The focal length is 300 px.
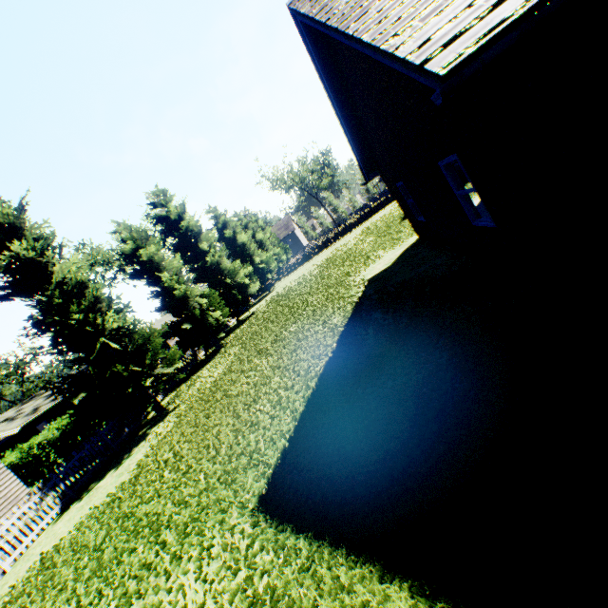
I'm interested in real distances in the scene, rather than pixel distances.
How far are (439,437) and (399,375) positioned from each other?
62.2 inches

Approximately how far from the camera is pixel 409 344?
226 inches

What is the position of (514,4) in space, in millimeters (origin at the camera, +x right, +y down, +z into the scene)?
(2210, -3148, 3193)

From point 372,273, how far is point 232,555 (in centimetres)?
1064

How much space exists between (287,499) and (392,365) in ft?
9.28

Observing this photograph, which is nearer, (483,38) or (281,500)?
(483,38)

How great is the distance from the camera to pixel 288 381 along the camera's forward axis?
8078 millimetres

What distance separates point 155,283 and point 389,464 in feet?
67.4

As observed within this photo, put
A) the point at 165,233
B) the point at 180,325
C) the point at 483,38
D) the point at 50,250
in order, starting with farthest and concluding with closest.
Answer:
the point at 165,233 → the point at 180,325 → the point at 50,250 → the point at 483,38

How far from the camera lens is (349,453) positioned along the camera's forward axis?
14.0ft

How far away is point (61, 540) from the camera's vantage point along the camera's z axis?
841cm

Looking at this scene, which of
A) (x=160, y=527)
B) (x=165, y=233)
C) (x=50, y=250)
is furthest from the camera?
(x=165, y=233)

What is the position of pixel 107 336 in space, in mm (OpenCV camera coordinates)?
(-8626, 1441, 13367)

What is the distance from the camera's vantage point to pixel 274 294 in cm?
3228

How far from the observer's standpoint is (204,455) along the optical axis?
7242mm

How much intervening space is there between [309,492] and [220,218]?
34383 millimetres

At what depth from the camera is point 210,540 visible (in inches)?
179

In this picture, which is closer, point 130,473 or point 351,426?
point 351,426

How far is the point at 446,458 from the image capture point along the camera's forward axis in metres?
3.28

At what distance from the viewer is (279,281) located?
141 feet

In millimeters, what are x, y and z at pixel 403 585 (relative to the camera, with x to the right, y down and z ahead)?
(819, 2324, 2508)

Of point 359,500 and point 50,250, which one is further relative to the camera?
point 50,250

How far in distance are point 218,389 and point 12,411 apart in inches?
1437
